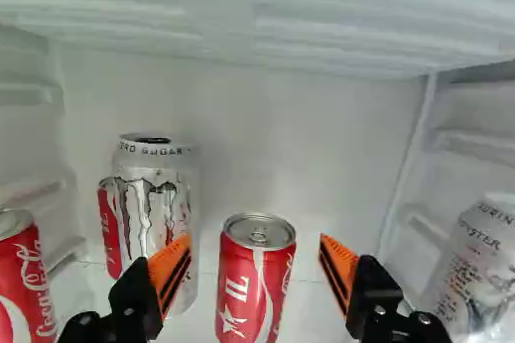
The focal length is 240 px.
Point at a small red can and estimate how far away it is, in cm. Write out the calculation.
Position in the image: (257, 293)
Opposite edges: (218, 282), (287, 287)
Size in the image = √((287 - 218)² + (287 - 282)²) = 69 px
Real size ≈ 5.1 cm
Distance = focal length × real size / size in the image = 240 × 5.1 / 69 = 17.7 cm
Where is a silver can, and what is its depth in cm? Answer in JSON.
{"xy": [501, 297], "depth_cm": 10.6}
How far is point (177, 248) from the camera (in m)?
0.16
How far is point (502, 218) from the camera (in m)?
0.11
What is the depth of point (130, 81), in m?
0.23
